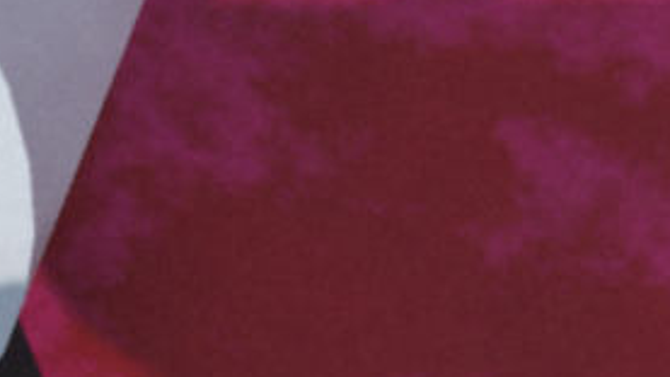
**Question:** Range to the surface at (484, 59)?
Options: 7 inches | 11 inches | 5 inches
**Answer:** 7 inches

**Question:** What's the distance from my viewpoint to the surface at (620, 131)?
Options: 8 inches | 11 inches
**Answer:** 8 inches

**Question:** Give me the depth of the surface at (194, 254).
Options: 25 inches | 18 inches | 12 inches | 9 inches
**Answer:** 9 inches

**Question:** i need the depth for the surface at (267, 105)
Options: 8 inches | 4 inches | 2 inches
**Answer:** 8 inches

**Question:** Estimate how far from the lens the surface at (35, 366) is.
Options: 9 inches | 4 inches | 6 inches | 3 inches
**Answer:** 9 inches

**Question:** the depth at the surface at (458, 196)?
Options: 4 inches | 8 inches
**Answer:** 8 inches

